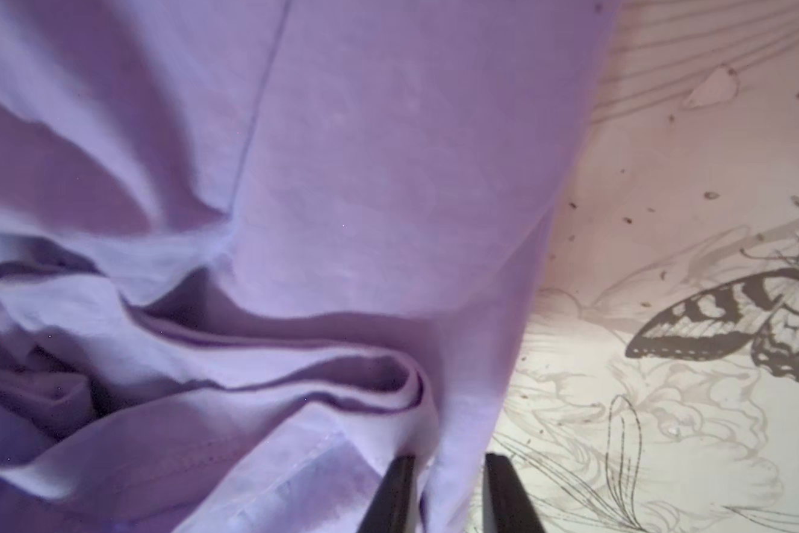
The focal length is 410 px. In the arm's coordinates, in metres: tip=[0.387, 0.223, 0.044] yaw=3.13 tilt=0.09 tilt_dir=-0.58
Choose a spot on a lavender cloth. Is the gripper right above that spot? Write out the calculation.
Lavender cloth: pixel (231, 118)
Spot straight below the gripper: (457, 415)
Error right in the image: about -0.044 m
Error up in the image: about 0.074 m
Image right, in the arm's axes = (cos(yaw), sin(yaw)) = (cos(3.13), sin(3.13)) = (-1.000, 0.012)
Image up, in the arm's axes = (-sin(yaw), cos(yaw)) = (-0.012, -1.000)
Move = error right * image right + error up * image up = -0.044 * (-1.000, 0.012) + 0.074 * (-0.012, -1.000) = (0.043, -0.075) m
New position = tip + move = (0.387, 0.223) + (0.043, -0.075) = (0.430, 0.148) m
Length of the move = sqrt(0.043^2 + (-0.075)^2) = 0.086 m
Lined up (within 0.02 m)? 0.086 >= 0.02, so no
